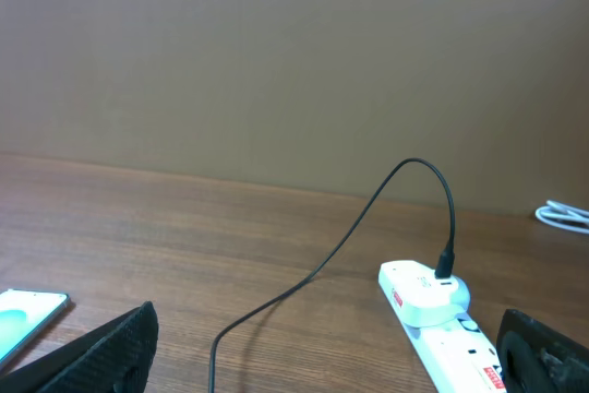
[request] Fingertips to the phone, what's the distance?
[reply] approx 37.2 cm
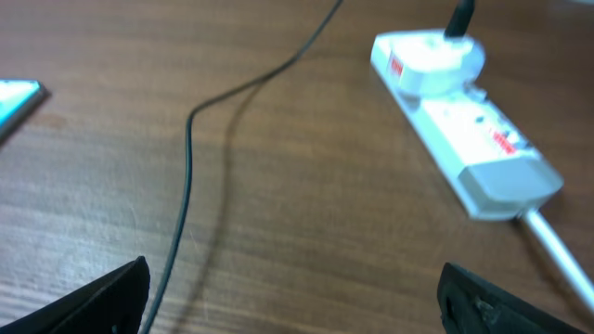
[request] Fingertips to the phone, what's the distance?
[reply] approx 31.8 cm
